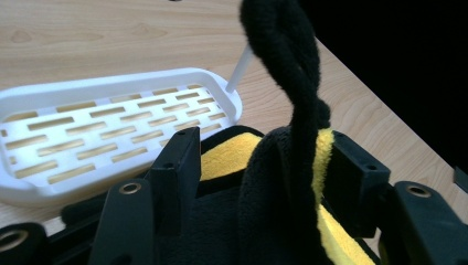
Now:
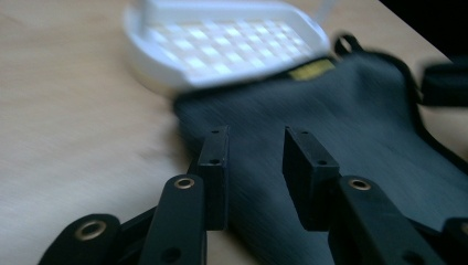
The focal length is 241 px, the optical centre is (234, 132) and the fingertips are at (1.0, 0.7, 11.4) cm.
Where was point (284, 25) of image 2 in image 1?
[202, 92]
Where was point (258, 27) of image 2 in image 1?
[169, 98]
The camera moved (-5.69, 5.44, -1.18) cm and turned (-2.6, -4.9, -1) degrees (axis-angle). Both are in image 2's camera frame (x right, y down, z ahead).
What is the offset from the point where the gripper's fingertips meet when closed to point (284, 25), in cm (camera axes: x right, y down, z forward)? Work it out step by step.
Same point in image 1: (202, 92)
Lens distortion: small
With the camera's turn undone = (202, 92) rotated by (2.6, 4.9, 1) degrees = (223, 81)
Parallax in x = 223 - 284 = -61 px
Pixels from centre = 223 - 234 = -11 px
Depth = (focal length * move right - pixels from centre * move ahead) / parallax = (241 * (-5.69) - (-11) * (-1.18)) / (-61) = (-1371.29 - 12.98) / (-61) = -1384.27 / (-61) = 22.7 cm
Right of the camera = (x - centre x) * depth / focal length = (284 - 234) * 22.7 / 241 = 4.7 cm
Down from the camera = (y - centre y) * depth / focal length = (25 - 132) * 22.7 / 241 = -10.1 cm
Offset = (right, down, depth) - fingertips = (4.7, -10.1, 22.7) - (1.0, 0.7, 11.4) = (3.7, -10.8, 11.3) cm
Between the fingers? no
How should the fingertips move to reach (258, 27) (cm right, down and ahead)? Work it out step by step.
Same point in image 1: (169, 98)
Lens distortion: small
With the camera's turn undone = (169, 98) rotated by (2.6, 4.9, 1) degrees = (191, 87)
Parallax in x = 191 - 258 = -67 px
Pixels from centre = 191 - 234 = -43 px
Depth = (focal length * move right - pixels from centre * move ahead) / parallax = (241 * (-5.69) - (-43) * (-1.18)) / (-67) = (-1371.29 - 50.74) / (-67) = -1422.03 / (-67) = 21.2 cm
Right of the camera: about 2.2 cm
Down from the camera: about -9.4 cm
Offset = (right, down, depth) - fingertips = (2.2, -9.4, 21.2) - (1.0, 0.7, 11.4) = (1.2, -10.1, 9.8) cm
Between the fingers? no
